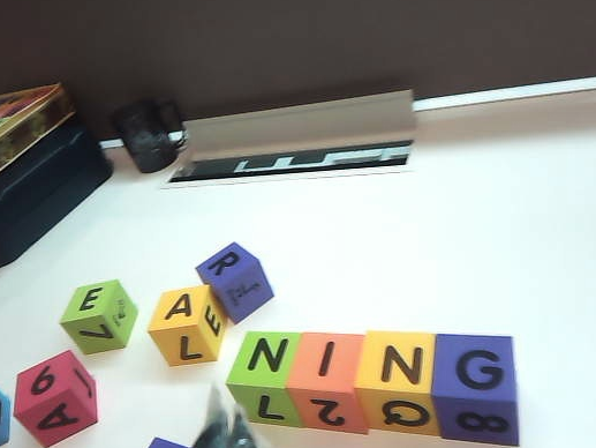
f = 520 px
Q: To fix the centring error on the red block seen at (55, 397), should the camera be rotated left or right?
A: left
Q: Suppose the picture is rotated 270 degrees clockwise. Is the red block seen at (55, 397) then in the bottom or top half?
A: bottom
